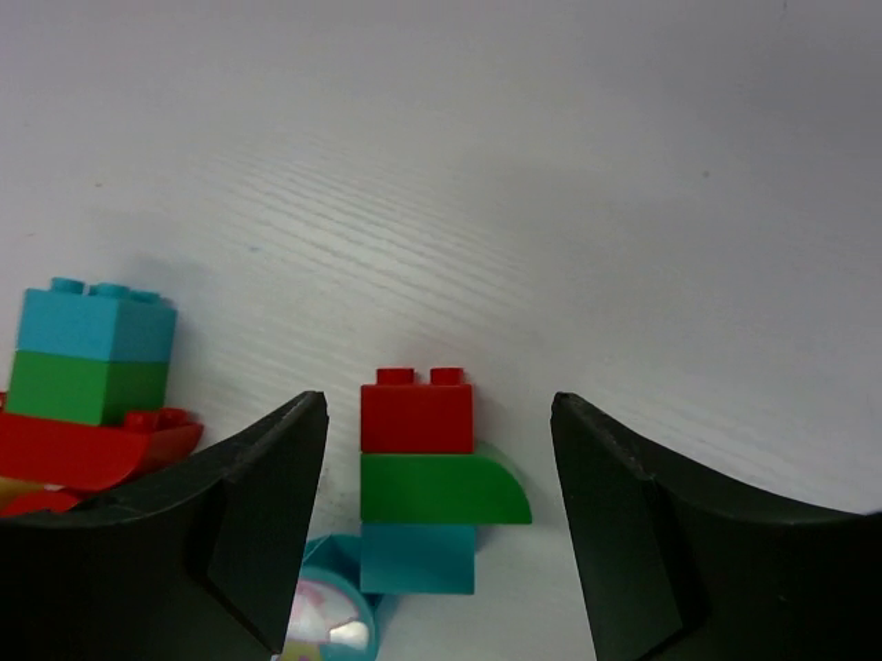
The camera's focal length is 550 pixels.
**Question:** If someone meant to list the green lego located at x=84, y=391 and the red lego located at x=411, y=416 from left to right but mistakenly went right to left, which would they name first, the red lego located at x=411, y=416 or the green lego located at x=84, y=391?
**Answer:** the red lego

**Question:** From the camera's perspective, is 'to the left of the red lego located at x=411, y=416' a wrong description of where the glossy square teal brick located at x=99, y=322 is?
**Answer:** no

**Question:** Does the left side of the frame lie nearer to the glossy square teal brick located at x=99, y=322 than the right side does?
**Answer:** yes

